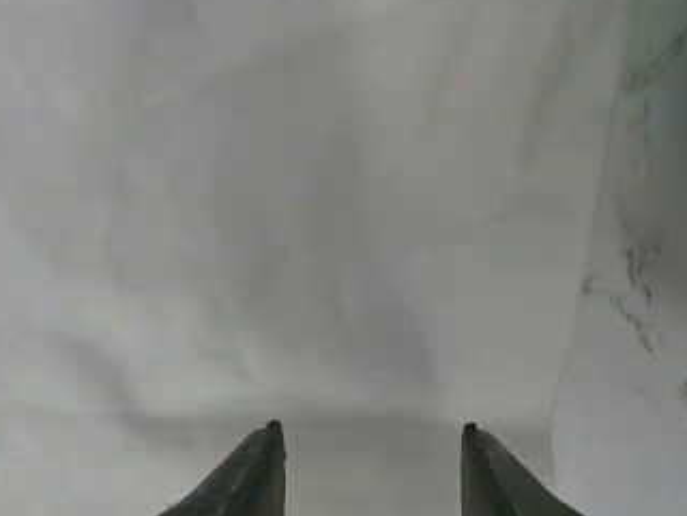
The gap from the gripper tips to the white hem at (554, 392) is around 0.05 m.
